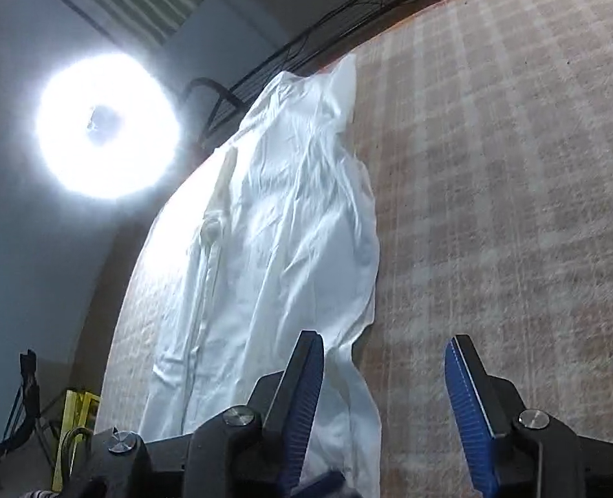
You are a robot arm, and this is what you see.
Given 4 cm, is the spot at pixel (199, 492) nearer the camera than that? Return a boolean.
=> false
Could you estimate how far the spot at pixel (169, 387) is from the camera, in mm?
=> 422 mm
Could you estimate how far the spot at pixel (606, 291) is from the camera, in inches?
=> 6.0 in
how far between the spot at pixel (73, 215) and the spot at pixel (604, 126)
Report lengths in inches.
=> 127.3 in
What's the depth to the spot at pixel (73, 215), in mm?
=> 2716 mm
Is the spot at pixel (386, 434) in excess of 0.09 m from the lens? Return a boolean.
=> true
